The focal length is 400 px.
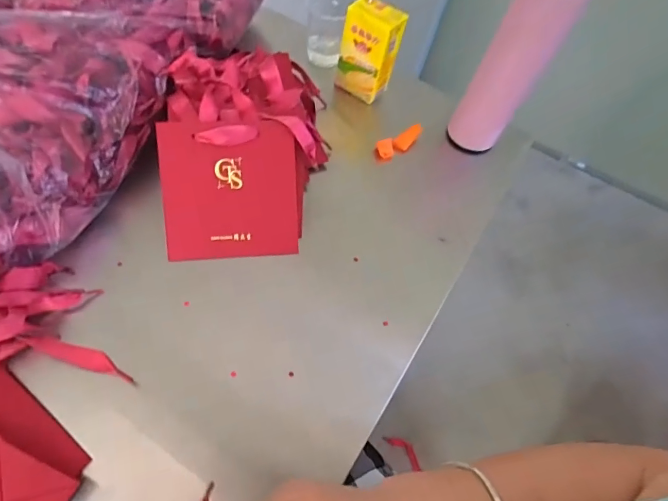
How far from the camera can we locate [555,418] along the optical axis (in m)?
1.215

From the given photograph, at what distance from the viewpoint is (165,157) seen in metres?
0.399

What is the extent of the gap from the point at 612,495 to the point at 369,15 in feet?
1.680

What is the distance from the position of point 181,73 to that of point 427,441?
1.043m

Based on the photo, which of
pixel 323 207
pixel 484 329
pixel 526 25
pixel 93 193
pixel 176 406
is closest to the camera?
pixel 93 193

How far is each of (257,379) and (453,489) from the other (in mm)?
739

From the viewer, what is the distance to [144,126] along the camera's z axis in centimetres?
44.6

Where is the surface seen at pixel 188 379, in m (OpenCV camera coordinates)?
(-0.333, 0.291, 0.864)

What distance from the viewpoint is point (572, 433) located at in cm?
120.7

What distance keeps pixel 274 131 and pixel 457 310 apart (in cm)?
98.0

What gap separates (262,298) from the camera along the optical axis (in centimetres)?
99.6

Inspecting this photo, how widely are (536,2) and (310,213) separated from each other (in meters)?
0.606

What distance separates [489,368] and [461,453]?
28.5cm

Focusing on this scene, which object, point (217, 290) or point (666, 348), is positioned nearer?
point (217, 290)

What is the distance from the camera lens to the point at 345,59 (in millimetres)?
557

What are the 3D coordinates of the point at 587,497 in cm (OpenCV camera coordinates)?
(15.8, 15.7, 26.6)

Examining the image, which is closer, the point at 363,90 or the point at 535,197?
the point at 363,90

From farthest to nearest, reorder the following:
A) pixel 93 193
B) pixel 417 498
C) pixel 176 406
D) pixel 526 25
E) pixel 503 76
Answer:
1. pixel 176 406
2. pixel 503 76
3. pixel 526 25
4. pixel 93 193
5. pixel 417 498

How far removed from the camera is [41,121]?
1.201ft

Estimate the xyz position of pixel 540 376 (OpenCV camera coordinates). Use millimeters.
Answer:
(600, 374, 1248)

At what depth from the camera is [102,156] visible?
40.2 cm

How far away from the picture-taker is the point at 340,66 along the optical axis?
22.61 inches
